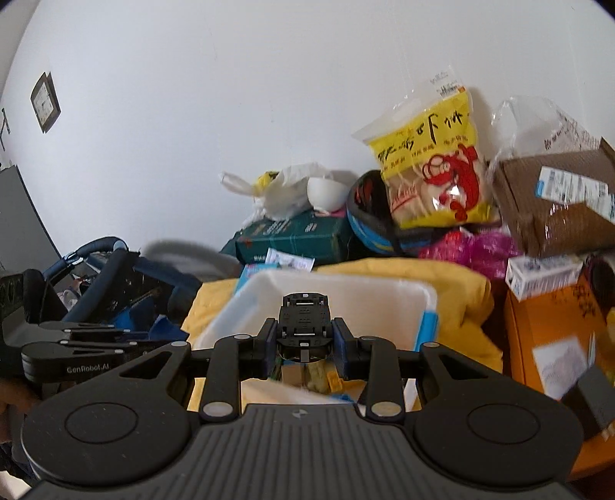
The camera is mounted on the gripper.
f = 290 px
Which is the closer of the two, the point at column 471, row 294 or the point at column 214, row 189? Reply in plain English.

Out of the point at column 471, row 294 and the point at column 214, row 189, closest to the camera is the point at column 471, row 294.

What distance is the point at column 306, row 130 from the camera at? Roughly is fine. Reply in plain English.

The scene depth at the point at column 306, row 130 is 65 centimeters.

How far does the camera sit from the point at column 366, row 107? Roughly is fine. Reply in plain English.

From where the picture was taken, the point at column 366, row 107 is about 56 centimeters away.

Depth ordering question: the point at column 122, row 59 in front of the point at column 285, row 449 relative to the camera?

Nope

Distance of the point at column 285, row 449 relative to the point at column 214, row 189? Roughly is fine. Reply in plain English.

distance from the point at column 214, row 189 to the point at column 285, row 449 is roughly 90 centimeters

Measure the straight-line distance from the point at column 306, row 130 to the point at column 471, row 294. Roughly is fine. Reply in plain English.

The estimated distance from the point at column 471, row 294 to the point at column 306, row 130 is 52 centimeters.

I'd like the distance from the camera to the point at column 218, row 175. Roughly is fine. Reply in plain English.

The range from the camera to the point at column 218, row 175 is 81 centimeters.

